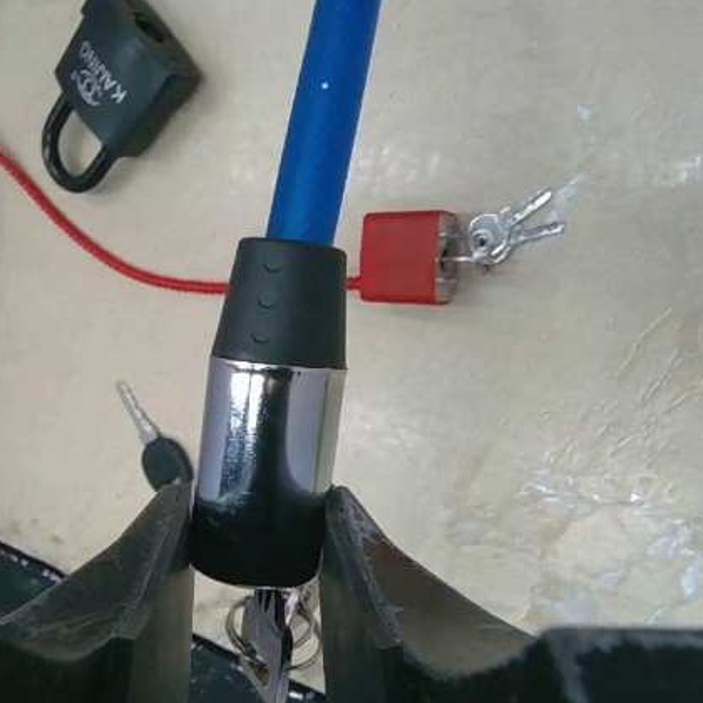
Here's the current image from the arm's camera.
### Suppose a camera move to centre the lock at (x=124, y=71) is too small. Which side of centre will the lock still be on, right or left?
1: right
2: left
2

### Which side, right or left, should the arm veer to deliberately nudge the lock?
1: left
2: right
1

